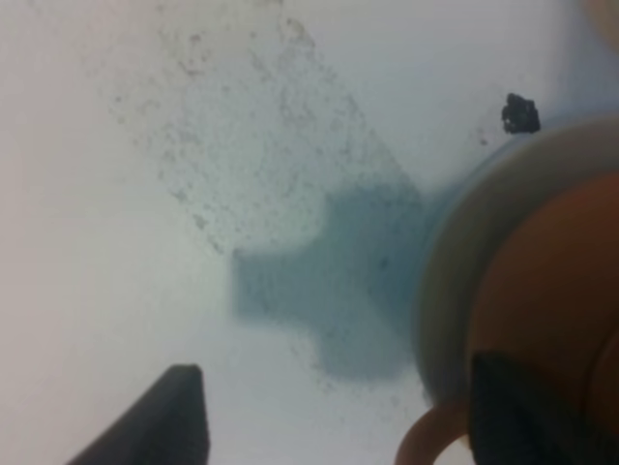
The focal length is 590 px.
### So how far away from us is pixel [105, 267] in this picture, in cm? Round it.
~18 centimetres

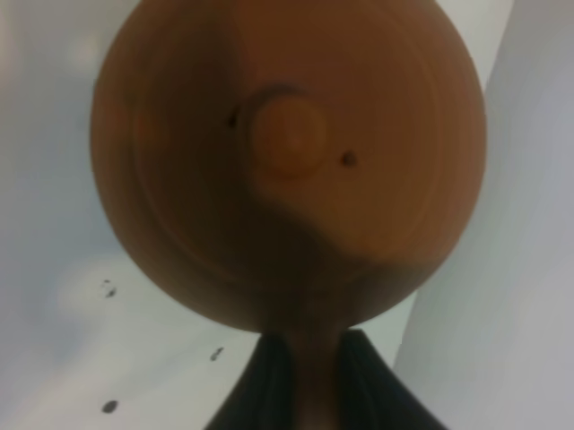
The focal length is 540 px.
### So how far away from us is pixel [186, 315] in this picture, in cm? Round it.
~27 centimetres

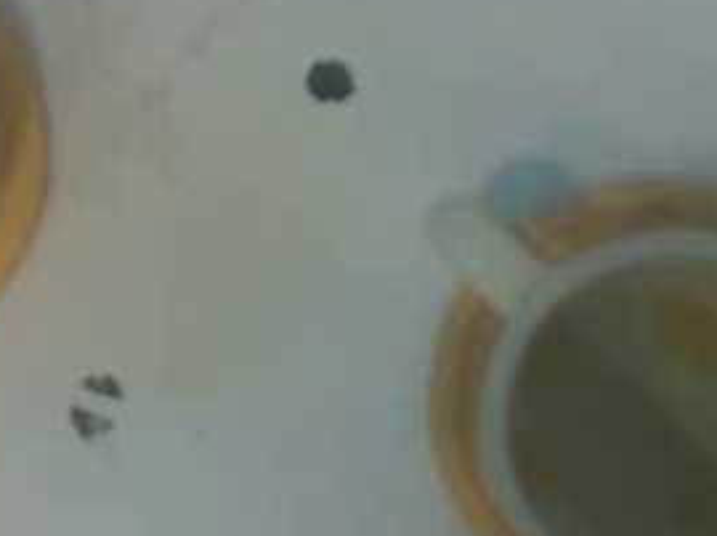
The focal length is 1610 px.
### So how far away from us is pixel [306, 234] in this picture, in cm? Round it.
~27 centimetres

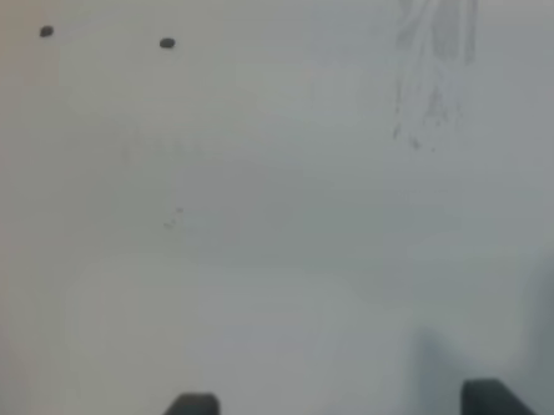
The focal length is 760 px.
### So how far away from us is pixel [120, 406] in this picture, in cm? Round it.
~33 centimetres

